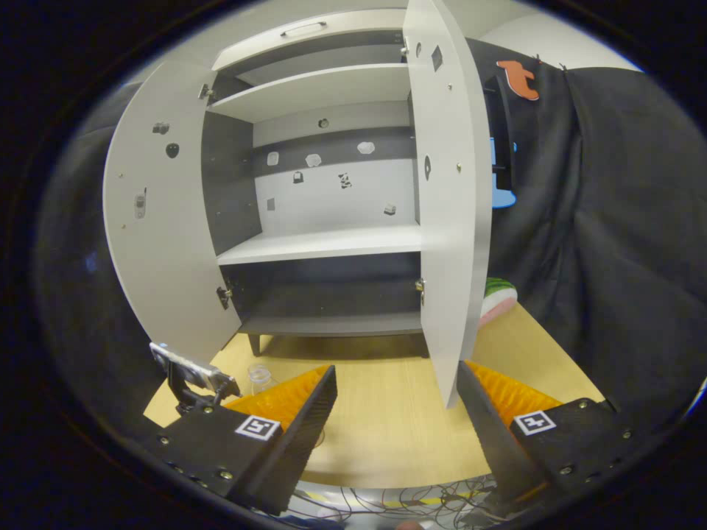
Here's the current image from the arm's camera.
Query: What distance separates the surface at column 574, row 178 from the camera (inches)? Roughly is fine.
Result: Somewhere near 20 in.
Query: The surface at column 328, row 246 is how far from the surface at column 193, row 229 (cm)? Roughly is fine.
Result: I'd say 30 cm.
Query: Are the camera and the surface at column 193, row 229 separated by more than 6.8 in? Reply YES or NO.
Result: YES
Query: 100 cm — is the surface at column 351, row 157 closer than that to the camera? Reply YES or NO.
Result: YES
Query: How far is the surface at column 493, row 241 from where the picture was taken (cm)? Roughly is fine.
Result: It's about 71 cm away.
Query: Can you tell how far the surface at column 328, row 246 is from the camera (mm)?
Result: Around 450 mm.
